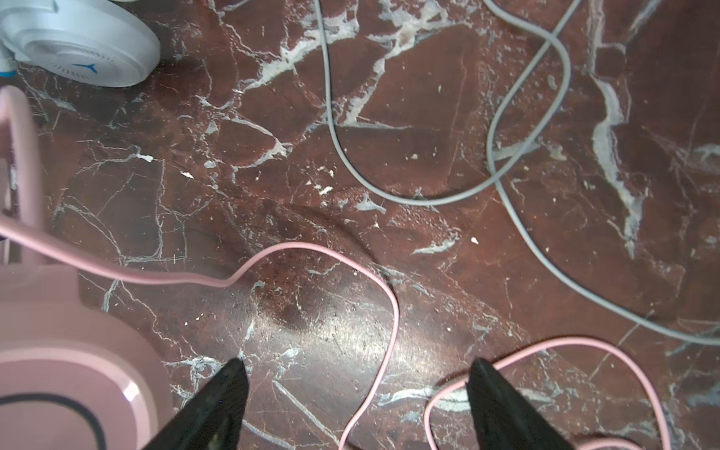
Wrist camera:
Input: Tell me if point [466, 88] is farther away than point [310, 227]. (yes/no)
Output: no
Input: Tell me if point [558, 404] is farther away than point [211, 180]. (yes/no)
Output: no
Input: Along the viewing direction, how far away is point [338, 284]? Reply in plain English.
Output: Close to 24.6 centimetres.
